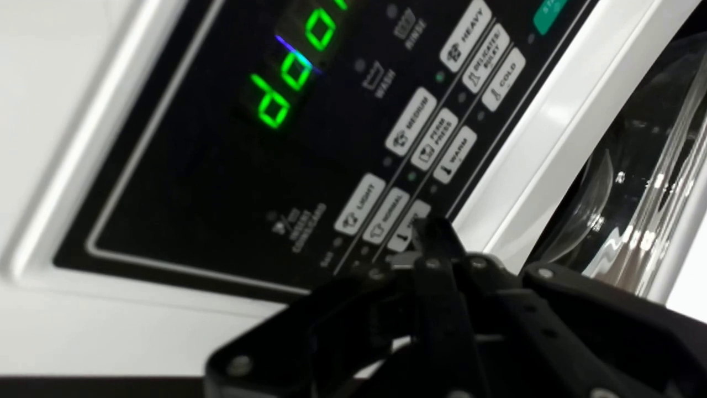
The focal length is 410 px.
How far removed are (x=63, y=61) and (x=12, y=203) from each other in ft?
0.11

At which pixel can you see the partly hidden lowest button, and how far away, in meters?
[406, 235], 0.170 meters

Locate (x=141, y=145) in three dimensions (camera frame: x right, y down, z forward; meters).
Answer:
(-0.052, -0.014, 0.099)

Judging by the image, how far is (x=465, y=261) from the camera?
0.426 feet

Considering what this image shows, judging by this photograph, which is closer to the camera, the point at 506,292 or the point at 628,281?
the point at 506,292

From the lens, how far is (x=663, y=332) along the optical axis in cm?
9.5

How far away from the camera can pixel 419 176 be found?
0.520 feet

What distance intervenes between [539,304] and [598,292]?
0.02 m

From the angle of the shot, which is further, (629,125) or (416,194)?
(629,125)

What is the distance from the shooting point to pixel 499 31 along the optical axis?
146 mm

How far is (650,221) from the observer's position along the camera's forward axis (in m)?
0.27

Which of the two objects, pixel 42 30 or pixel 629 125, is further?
pixel 629 125

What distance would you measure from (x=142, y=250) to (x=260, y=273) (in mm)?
38

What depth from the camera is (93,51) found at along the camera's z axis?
8.6cm

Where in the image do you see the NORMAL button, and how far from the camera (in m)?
(386,215), 0.158 m

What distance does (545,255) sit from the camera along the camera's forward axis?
1.505ft

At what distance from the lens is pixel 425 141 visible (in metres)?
0.15

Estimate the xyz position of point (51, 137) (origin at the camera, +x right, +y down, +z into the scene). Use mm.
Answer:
(-66, -14, 88)

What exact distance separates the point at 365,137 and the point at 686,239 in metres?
0.21
